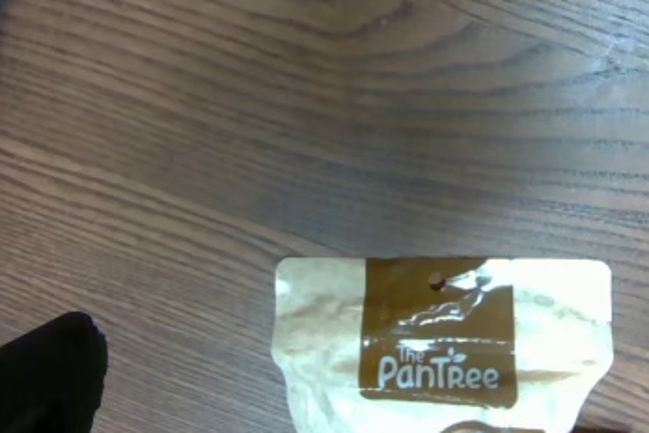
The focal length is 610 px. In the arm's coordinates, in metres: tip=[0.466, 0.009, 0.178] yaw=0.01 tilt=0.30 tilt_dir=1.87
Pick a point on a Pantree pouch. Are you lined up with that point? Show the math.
Pantree pouch: at (442, 353)
Where the gripper would land: (449, 142)
Offset right in the image ≈ -0.001 m
Offset up in the image ≈ -0.093 m
Image right, in the arm's axes = (cos(yaw), sin(yaw)) = (cos(0.01), sin(0.01)) = (1.000, 0.010)
Image up, in the arm's axes = (-sin(yaw), cos(yaw)) = (-0.010, 1.000)
Move = offset right · image right + offset up · image up = -0.001 · (1.000, 0.010) + (-0.093) · (-0.010, 1.000) = (0.000, -0.093) m
New position = tip + move = (0.466, 0.009) + (0.000, -0.093) = (0.466, -0.084) m
Distance to move = √(0.000² + (-0.093)²) = 0.093 m
Lined up (within 0.02 m)? 0.093 ≥ 0.02, so no
